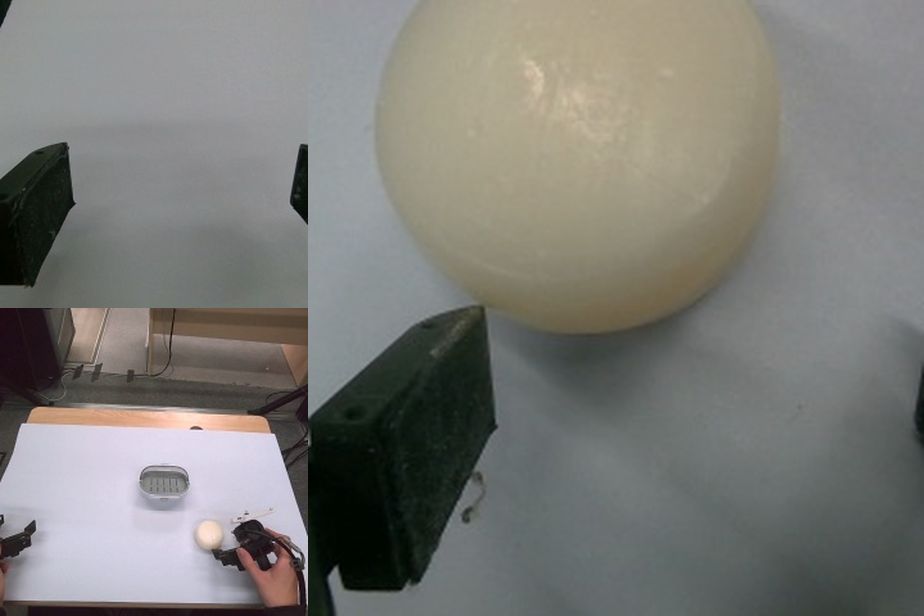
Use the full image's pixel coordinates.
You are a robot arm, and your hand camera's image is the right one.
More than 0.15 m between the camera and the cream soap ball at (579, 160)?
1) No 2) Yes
1
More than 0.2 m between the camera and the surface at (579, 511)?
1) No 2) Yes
1
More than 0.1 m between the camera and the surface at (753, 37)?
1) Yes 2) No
2
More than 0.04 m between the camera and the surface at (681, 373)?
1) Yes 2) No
1
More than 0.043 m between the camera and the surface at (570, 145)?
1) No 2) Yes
2
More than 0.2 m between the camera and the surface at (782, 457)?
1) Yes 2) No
2
